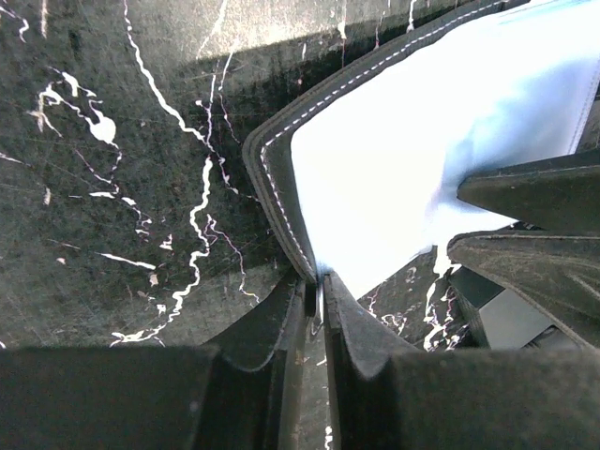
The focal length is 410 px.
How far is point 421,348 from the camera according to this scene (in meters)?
0.26

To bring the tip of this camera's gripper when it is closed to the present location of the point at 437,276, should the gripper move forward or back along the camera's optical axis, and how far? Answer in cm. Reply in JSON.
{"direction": "forward", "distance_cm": 6.7}

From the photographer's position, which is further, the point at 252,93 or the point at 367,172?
the point at 367,172

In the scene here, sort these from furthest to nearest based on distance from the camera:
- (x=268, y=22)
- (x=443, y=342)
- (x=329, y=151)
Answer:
(x=443, y=342)
(x=329, y=151)
(x=268, y=22)

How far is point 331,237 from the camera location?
0.475 ft

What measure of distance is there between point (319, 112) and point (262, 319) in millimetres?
59

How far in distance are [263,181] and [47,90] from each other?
5.6 cm

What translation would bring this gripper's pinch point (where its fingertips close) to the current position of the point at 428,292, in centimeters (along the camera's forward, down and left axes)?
(7.4, 1.9, -6.7)

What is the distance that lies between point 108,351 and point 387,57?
10.9 cm

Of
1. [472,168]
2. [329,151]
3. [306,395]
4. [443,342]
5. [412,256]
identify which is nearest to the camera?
[329,151]

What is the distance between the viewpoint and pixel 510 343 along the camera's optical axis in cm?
25.4

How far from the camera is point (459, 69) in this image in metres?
0.13

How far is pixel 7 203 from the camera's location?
0.10m

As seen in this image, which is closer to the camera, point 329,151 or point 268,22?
point 268,22

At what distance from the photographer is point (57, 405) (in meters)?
0.03

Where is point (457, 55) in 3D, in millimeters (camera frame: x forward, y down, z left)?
(128, -55, -51)

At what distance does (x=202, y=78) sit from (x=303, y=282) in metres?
0.07

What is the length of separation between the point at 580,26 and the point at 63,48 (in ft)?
0.53

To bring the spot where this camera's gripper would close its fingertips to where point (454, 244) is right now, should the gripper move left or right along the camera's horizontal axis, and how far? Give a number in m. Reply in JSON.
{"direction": "right", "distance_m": 0.051}

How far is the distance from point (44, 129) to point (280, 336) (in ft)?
0.24

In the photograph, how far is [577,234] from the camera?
0.12 meters

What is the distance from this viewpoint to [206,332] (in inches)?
6.52

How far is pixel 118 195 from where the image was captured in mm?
116

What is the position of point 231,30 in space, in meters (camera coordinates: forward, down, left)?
(0.102, -0.049, 0.017)

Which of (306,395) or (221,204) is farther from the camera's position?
(306,395)

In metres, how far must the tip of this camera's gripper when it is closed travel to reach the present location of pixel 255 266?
0.02

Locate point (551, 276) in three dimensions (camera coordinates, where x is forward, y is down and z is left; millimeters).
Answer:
(131, 17, -85)
